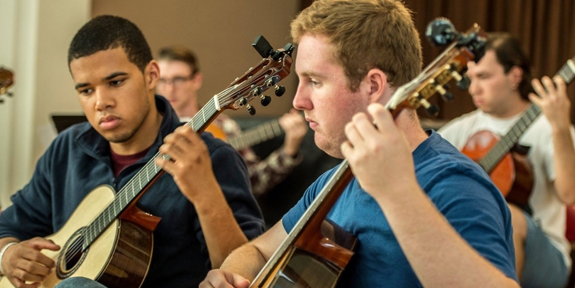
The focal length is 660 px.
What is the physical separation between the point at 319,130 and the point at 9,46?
2553 millimetres

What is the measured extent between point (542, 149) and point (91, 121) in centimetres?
201

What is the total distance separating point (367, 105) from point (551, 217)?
1.86 m

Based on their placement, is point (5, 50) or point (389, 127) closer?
point (389, 127)

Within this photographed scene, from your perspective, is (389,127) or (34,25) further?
(34,25)

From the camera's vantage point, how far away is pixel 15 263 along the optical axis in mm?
1764

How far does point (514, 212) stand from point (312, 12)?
158cm

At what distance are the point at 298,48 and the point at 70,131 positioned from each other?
98cm

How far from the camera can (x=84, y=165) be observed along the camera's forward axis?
1933 mm

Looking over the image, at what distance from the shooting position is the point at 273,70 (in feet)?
4.85

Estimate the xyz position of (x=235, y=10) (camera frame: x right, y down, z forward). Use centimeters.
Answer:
(-40, -103, 507)

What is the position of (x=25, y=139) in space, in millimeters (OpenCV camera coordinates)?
(-1347, -23, 3379)

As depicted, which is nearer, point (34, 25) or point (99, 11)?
point (34, 25)

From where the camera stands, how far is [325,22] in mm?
1299

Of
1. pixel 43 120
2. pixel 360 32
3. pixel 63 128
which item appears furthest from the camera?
pixel 43 120

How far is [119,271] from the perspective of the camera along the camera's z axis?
5.11 feet

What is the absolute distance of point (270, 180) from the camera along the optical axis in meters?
3.51

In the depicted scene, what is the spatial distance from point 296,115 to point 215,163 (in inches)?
70.1

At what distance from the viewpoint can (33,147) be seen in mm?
3387

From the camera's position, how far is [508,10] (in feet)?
14.7

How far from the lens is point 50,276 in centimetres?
175

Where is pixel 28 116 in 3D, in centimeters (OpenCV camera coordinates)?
(-132, -14, 336)

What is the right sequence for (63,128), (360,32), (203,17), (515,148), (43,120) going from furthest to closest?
(203,17) → (43,120) → (515,148) → (63,128) → (360,32)
